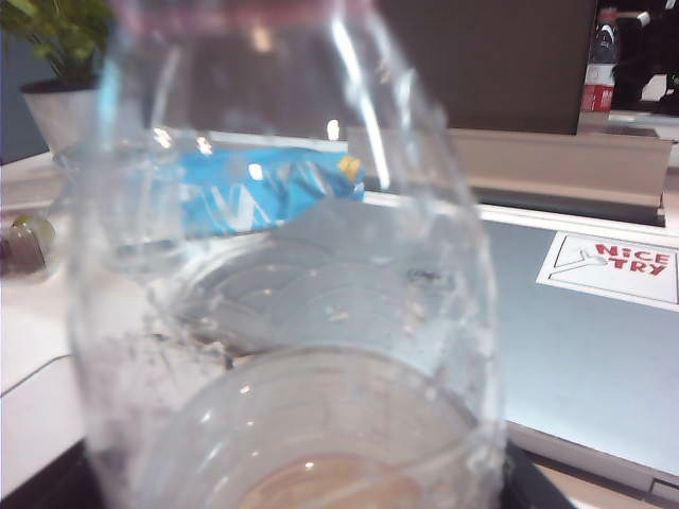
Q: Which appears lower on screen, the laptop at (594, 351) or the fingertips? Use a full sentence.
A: In the image, the fingertips appear lower than the laptop at (594, 351).
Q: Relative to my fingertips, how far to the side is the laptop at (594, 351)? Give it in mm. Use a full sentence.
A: Lining my fingers up with the laptop at (594, 351) takes a sideways move of 143 mm right.
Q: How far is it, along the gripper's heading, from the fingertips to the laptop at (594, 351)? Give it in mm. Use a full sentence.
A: The approach depth from the fingertips to the laptop at (594, 351) is about 140 mm.
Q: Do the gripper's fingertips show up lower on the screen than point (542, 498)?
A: No.
